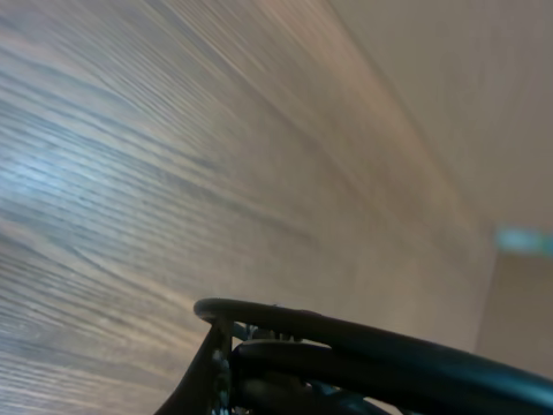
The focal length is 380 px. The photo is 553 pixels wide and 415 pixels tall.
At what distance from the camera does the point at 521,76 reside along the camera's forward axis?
462 mm

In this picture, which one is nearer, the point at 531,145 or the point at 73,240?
the point at 73,240

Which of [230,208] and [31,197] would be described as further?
[230,208]

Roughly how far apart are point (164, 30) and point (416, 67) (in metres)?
0.340

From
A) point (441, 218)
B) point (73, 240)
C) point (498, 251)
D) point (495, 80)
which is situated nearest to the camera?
point (73, 240)

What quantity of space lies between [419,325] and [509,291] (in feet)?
1.066

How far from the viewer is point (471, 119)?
0.558 metres

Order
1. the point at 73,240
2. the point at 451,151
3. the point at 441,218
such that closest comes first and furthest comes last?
the point at 73,240 < the point at 451,151 < the point at 441,218

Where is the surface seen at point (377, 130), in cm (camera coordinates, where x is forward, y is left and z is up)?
(53.8, -14.0, 10.8)

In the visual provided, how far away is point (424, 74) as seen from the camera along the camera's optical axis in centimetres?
51.0

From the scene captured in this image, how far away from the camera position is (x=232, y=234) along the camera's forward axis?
0.372 meters

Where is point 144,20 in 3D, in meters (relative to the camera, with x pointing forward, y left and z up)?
(0.300, 0.109, 0.155)

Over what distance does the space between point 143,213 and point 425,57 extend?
39.7cm

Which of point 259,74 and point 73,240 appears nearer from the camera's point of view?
point 73,240

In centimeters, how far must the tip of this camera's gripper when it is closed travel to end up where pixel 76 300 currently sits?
23.3

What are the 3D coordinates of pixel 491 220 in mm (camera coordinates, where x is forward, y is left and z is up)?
(822, -452, -28)

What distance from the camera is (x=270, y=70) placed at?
396mm

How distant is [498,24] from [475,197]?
41.5 cm

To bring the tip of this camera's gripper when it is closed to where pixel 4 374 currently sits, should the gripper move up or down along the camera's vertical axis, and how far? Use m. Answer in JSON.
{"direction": "down", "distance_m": 0.082}

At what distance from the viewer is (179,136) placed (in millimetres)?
327

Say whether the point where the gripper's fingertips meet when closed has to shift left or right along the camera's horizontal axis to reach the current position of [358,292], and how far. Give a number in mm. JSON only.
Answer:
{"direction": "right", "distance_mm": 120}

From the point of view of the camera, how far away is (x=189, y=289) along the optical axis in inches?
13.44

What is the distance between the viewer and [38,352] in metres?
0.257

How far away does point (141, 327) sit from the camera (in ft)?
1.020

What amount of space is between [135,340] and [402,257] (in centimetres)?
43.4

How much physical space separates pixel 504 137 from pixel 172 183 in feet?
1.634

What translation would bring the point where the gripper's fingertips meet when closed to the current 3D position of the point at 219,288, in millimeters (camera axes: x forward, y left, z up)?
(270, 49, -46)
